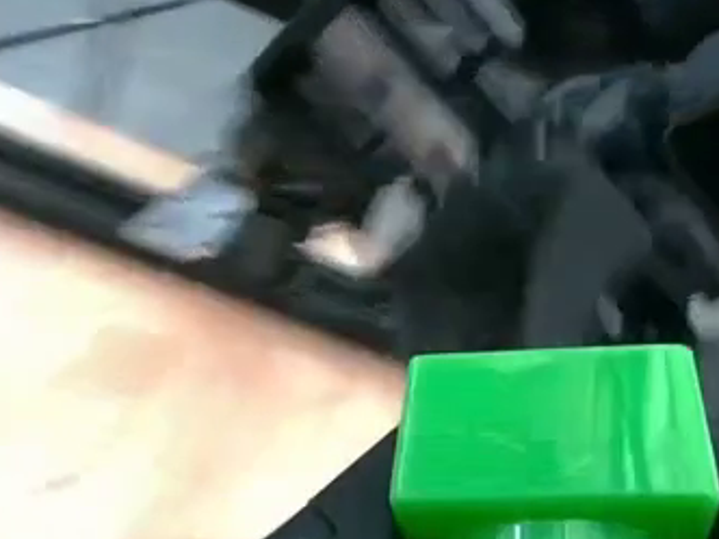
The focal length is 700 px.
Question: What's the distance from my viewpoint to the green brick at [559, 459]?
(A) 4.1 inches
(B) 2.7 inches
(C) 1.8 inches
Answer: B

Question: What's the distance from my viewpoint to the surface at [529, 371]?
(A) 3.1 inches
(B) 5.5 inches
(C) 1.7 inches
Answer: A

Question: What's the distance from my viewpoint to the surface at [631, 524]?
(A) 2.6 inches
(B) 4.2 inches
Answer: A

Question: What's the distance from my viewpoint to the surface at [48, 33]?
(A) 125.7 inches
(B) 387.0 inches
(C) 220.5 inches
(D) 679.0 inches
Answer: A

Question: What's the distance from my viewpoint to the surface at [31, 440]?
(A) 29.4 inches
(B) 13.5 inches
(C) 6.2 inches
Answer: B

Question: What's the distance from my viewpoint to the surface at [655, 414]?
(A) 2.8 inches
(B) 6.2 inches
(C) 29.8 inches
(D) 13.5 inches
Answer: A

